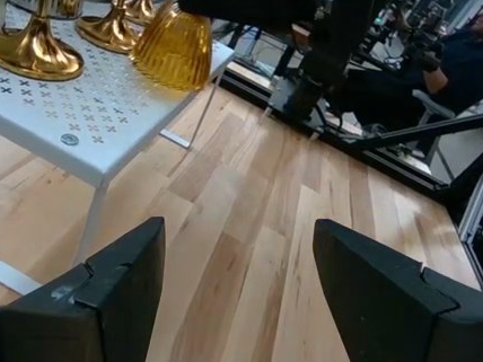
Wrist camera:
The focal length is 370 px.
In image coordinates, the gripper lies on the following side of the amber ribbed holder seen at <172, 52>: right.
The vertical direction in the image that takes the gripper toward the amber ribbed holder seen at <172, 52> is up.
